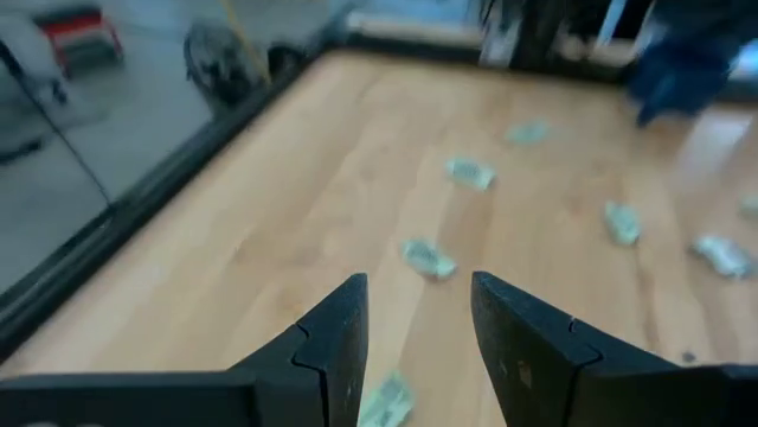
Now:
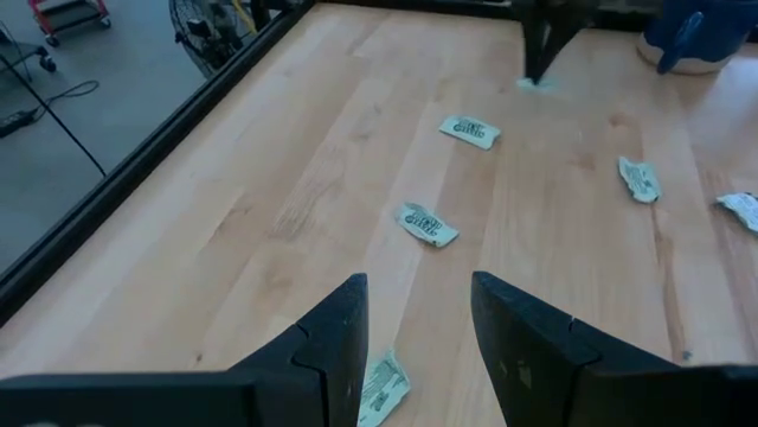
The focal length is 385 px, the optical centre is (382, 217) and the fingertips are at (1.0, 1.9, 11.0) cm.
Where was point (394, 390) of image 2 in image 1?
[398, 408]
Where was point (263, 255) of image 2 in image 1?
[277, 281]
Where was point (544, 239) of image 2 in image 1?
[536, 275]
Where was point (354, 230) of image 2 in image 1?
[362, 261]
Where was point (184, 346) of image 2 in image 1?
[203, 363]
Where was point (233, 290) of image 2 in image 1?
[249, 311]
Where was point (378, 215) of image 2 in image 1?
[384, 248]
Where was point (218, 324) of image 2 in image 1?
[235, 342]
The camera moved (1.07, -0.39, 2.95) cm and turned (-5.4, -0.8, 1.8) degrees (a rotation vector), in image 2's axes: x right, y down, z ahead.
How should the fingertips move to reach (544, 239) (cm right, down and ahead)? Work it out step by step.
In image 1: (536, 275)
Lens distortion: small
Corrected for the turn = (536, 275) rotated by (5.4, 0.8, -1.8) degrees = (542, 234)
Shift in y = 234 - 239 = -5 px, too small to triangulate
Depth ≈ 32.8 cm
Right of the camera = (x - centre x) × depth / focal length = (544 - 382) × 32.8 / 385 = 13.8 cm
Down from the camera = (y - centre y) × depth / focal length = (239 - 217) × 32.8 / 385 = 1.9 cm
Offset = (right, down, depth) - fingertips = (13.8, 1.9, 32.8) - (1.0, 1.9, 11.0) = (12.8, 0.0, 21.8) cm
Between the fingers? no
